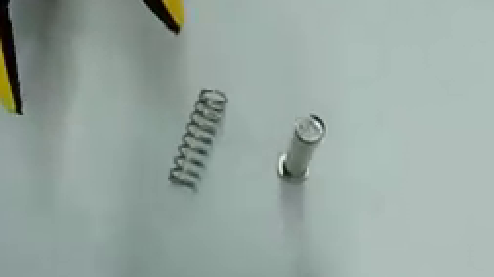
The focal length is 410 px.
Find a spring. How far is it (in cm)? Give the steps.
Location: (202, 129)
Edges: (181, 184), (215, 90)
Span in pixels = sqrt((215 - 181)**2 + (184 - 90)**2) = 100 px
True span ~ 5.5 cm
Depth = focal length * true span / span in pixels = 410 * 5.5 / 100 = 22.6 cm
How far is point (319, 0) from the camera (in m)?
0.257
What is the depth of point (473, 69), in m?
0.255
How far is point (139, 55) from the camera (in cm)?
22.9
